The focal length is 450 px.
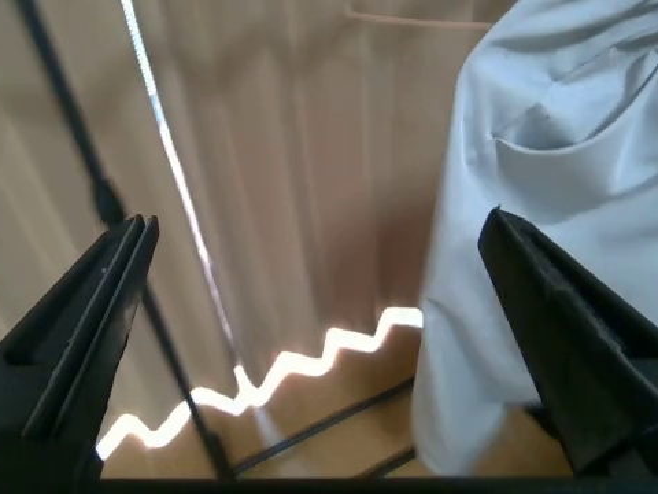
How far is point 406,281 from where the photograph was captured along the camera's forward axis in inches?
43.03

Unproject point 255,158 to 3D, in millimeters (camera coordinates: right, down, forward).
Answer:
(-121, -145, 722)

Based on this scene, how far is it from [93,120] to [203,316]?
412 mm

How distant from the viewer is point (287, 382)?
3.606 feet

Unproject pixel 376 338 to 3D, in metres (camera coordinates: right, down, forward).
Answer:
(0.122, 0.240, 1.190)

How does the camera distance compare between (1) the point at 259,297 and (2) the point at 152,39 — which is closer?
(2) the point at 152,39

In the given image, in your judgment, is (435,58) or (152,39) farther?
(435,58)

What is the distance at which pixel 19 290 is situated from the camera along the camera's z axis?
66.7 centimetres

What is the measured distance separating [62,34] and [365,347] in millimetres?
943

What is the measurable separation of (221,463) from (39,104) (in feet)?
2.565

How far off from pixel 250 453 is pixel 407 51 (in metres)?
0.871

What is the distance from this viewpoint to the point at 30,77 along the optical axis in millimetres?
527

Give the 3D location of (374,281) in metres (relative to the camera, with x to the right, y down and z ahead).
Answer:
(0.103, 0.080, 1.041)

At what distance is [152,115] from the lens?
59.7cm

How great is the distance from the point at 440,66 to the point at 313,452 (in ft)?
2.691

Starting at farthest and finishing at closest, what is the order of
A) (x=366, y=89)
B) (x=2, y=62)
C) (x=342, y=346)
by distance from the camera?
1. (x=342, y=346)
2. (x=366, y=89)
3. (x=2, y=62)

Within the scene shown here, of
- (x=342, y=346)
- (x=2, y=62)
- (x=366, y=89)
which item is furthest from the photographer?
(x=342, y=346)

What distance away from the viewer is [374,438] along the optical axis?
99.8 centimetres

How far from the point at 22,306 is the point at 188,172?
36.0cm

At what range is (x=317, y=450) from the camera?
978 mm

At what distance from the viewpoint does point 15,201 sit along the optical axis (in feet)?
1.928

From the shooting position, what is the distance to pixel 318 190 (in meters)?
0.817
